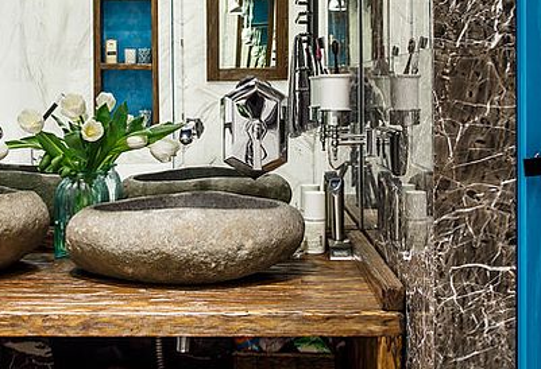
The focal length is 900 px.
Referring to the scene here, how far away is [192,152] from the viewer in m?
2.04

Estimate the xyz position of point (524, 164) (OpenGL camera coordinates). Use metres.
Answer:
(0.35, 0.03, -1.25)

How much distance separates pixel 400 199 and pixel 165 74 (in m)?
0.71

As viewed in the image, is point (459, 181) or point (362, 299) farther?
point (362, 299)

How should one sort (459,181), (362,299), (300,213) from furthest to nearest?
1. (300,213)
2. (362,299)
3. (459,181)

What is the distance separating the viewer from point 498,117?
1260mm

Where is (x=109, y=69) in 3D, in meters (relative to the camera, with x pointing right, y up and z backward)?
(-0.36, 0.26, -2.00)

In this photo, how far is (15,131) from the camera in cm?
198

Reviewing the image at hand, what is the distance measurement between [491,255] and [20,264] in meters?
0.95

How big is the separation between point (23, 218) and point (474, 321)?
837 mm

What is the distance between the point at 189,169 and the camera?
2.02 meters

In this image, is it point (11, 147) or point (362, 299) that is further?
point (11, 147)

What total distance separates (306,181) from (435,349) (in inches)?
34.6

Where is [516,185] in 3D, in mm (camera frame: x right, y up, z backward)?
(348, 0, -1274)

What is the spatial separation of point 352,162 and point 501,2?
94cm

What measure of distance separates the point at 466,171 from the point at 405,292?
268 mm

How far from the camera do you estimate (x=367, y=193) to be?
196cm

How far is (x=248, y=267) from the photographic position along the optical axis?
157 centimetres

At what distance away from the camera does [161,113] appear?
201 cm

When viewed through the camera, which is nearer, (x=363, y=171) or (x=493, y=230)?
(x=493, y=230)

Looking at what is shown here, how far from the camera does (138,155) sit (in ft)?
6.67

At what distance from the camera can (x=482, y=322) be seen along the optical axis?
1295mm

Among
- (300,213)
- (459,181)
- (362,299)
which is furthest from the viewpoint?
(300,213)
